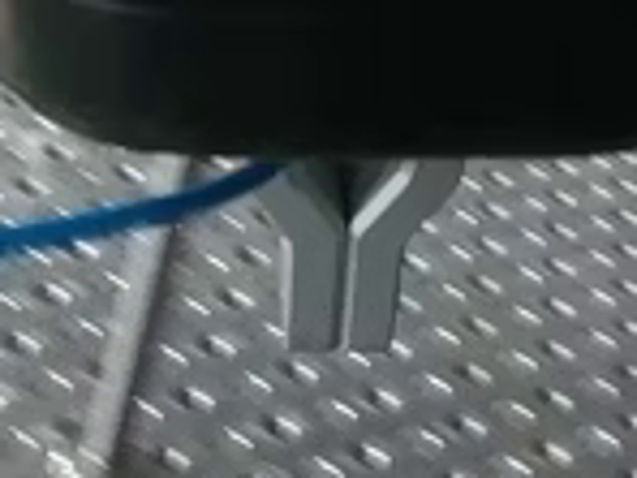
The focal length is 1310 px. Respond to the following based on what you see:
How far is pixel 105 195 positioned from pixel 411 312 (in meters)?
0.084

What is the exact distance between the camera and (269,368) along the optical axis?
296 millimetres

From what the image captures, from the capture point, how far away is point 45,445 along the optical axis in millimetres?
257

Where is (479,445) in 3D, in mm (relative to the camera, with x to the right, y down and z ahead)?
(36, 46, 294)

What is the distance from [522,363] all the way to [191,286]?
8.4 cm

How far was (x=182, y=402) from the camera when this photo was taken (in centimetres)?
28.1

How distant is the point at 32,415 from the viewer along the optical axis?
26.4 cm

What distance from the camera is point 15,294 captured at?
0.294 metres

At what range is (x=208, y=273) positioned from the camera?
1.052ft

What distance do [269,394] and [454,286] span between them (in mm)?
76

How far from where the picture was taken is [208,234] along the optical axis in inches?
13.19

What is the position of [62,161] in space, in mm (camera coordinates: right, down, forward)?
(-68, -21, 345)

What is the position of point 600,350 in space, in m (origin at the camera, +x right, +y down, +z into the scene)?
(0.071, 0.028, 0.337)

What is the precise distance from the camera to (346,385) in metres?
0.298

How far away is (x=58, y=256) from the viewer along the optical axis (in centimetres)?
31.0
